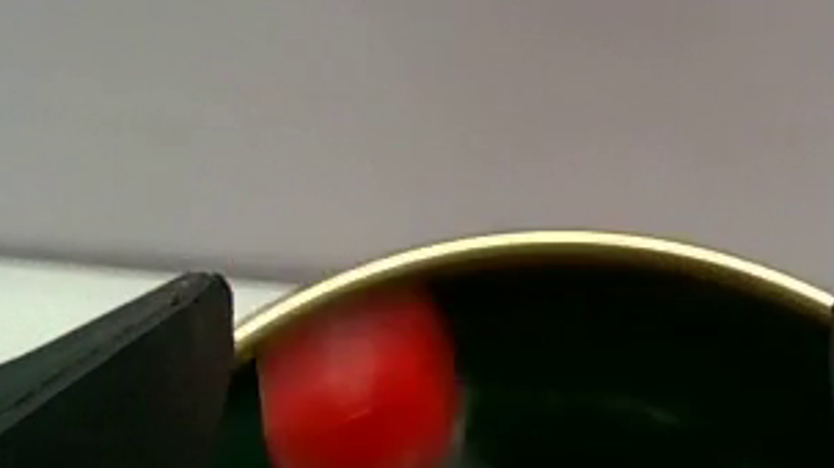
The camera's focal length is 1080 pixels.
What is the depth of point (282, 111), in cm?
51.9
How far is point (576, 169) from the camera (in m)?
0.533
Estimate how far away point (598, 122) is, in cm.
51.3
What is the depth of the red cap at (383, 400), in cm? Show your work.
True size ~ 4.8 cm
Edge pixels: (265, 417), (456, 390)
Apparent size = sqrt((456 - 265)**2 + (417 - 390)**2) = 193 px
Distance = focal length * true size / apparent size = 1080 * 4.8 / 193 = 26.9 cm
